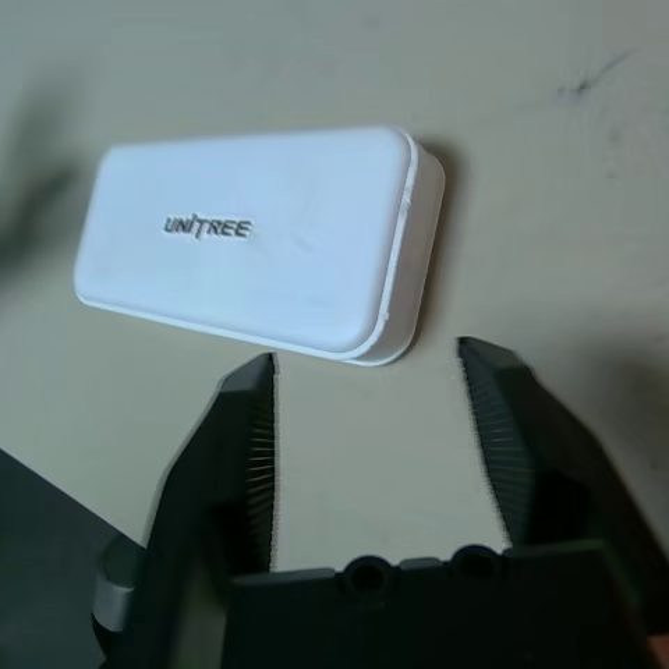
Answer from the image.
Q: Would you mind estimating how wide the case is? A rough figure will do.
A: I'd put it at 10cm.
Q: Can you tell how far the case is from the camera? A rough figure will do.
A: Estimated at 25cm.
